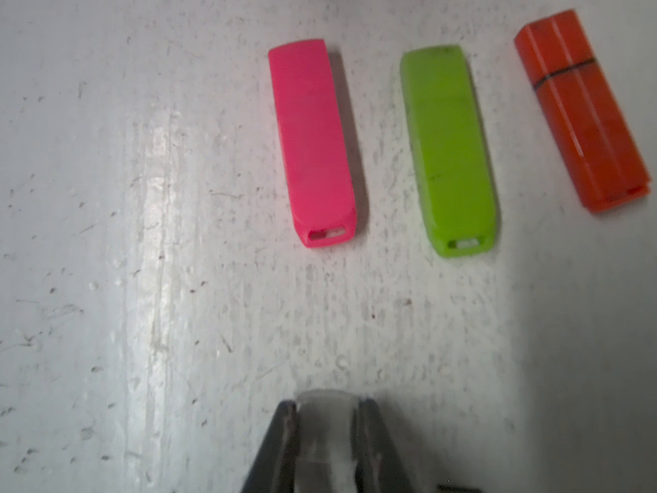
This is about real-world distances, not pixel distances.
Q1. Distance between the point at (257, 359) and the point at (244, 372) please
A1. 0.2 in

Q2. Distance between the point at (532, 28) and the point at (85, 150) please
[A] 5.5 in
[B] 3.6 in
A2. [A]

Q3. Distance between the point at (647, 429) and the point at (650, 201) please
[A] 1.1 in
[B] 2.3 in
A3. [B]

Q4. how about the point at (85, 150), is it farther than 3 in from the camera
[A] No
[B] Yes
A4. [B]

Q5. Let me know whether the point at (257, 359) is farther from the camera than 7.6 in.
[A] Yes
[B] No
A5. [B]

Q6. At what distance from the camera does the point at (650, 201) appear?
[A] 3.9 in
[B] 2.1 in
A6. [A]

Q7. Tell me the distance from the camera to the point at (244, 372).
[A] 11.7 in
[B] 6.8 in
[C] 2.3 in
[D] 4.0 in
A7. [D]

